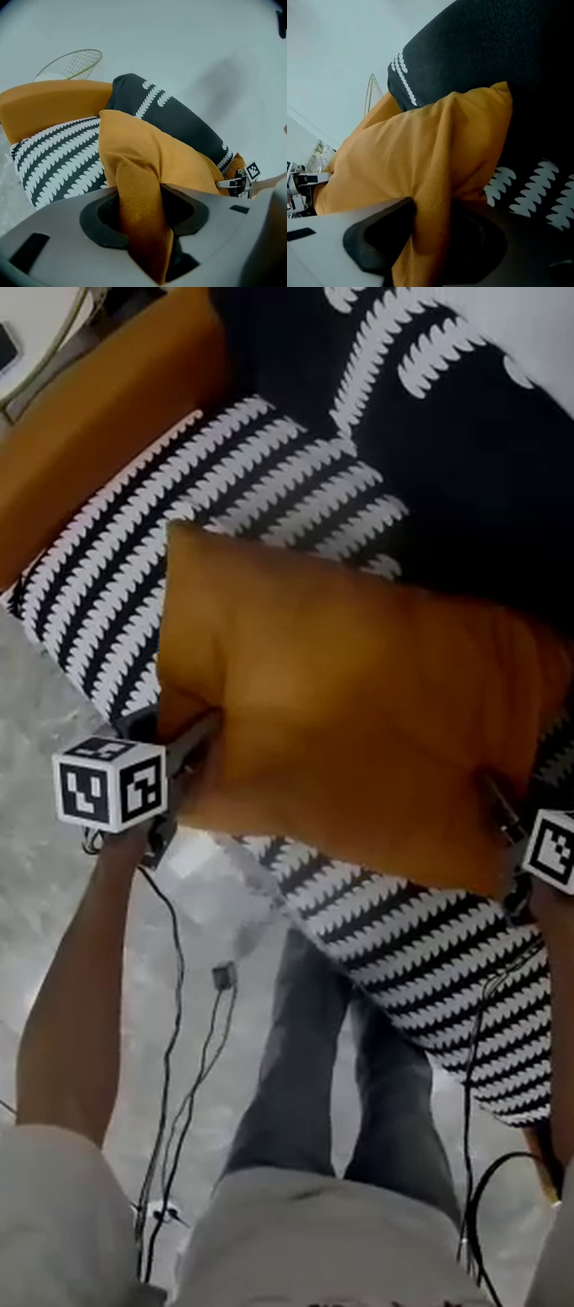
From this vantage point, how far off is point (396,113)? Measure in centimeters. Just the number. 70.3
Looking at this photo, what's the depth of point (326,177)? Measure in centimeters. Just the number. 24.3
In this picture, how far from the camera is point (377,117)? Measure in centimeters. Just the number. 65.9
Point (506,44) is how far from the camera? Measure in centimeters. Just the number. 11.6
Give me the direct distance from point (325,120) to point (377,117). Measure in centimeters. Just the number. 110.0
Depth estimate for point (325,120), please. Measure in centimeters. Just the number. 113.0
Please tell me the depth of point (352,106) as seen from the camera. Measure in centimeters. Just the number. 122.3
